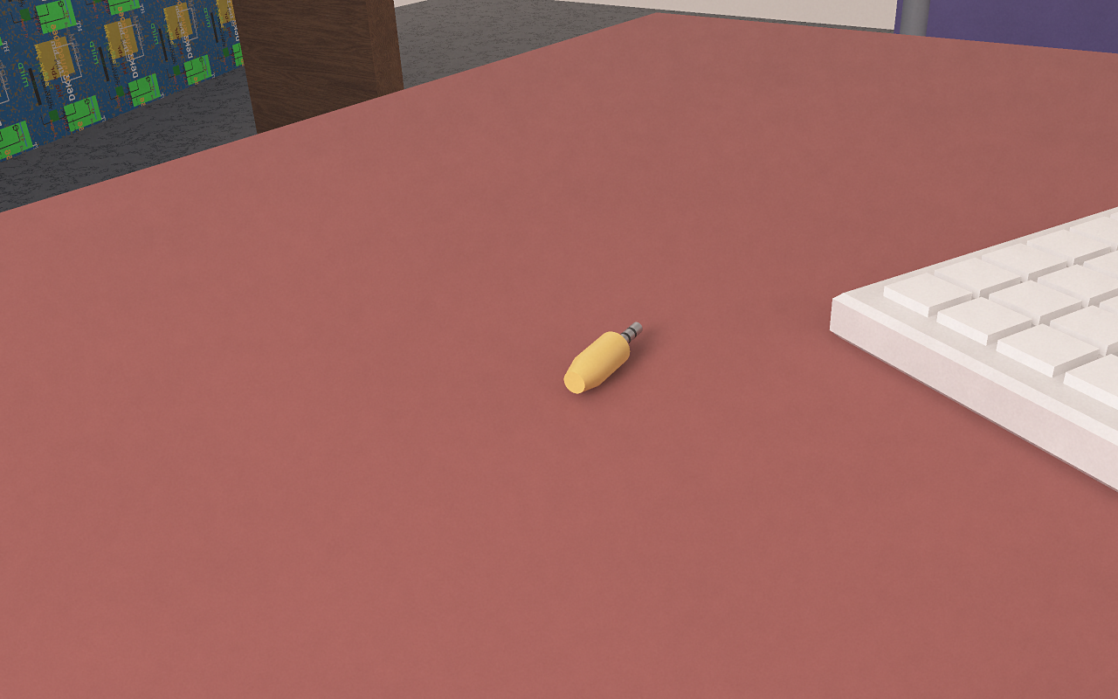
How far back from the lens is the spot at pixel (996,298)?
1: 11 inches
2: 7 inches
1
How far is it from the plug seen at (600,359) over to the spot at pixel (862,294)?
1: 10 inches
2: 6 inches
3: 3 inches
3
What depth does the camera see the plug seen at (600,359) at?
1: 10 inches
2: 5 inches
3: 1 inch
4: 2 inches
1
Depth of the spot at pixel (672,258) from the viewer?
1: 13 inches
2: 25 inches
1
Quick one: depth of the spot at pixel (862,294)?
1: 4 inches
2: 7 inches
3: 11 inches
3
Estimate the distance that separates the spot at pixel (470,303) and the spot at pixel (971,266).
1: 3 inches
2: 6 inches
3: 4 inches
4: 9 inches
2
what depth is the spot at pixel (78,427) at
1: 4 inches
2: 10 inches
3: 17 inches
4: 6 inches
2
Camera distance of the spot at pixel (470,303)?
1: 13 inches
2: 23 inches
1
